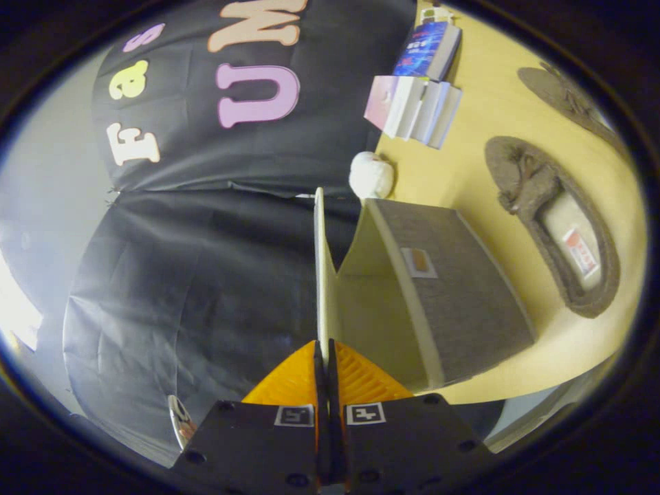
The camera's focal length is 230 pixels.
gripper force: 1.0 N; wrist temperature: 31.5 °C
Q1. The grey fabric box at <461, 295> is how far from the yellow table at <483, 137>, in inches?
A1. Approx. 11.4 inches.

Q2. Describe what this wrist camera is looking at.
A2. A gripper with orange-yellow fingers is at the bottom of a fisheye view, close to an open grey box. A pair of brown shoes, a small white object and some books or boxes are on a yellowish surface. Black sheeting with colourful letters fills much of the left side.

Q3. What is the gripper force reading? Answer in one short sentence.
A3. The gripper force is 1.0 N.

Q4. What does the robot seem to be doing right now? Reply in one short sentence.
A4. It seems to be gripping or handling the edge of an open box.

Q5. how far is it the point at <456, 350> to the point at <258, 333>
I need it in inches.
A5. Approx. 23.3 inches.

Q6. Depth estimate for the grey fabric box at <461, 295>, please. I need it in inches.
A6. Approx. 7.2 inches.

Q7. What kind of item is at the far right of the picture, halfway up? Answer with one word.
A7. Shoe

Q8. How far back from the lens is the point at <258, 333>, in inches?
A8. Approx. 23.6 inches.

